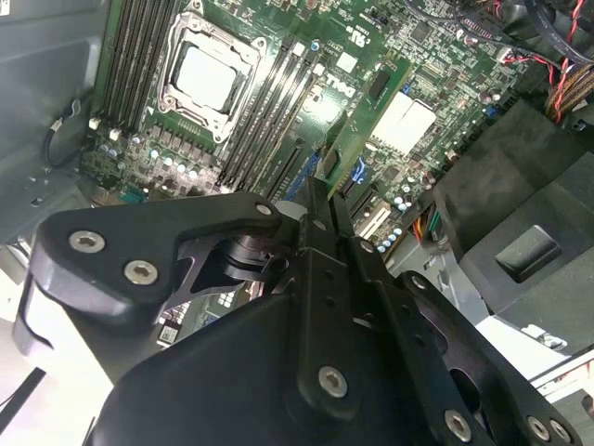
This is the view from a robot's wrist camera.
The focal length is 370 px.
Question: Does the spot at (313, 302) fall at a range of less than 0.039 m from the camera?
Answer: Nope

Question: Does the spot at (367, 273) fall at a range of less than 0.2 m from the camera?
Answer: Yep

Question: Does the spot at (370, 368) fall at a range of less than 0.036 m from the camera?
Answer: Nope

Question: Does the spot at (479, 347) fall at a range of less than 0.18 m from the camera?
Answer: Yep

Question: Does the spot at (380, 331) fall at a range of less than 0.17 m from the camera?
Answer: Yep

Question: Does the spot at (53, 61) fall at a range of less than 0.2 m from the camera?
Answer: Nope

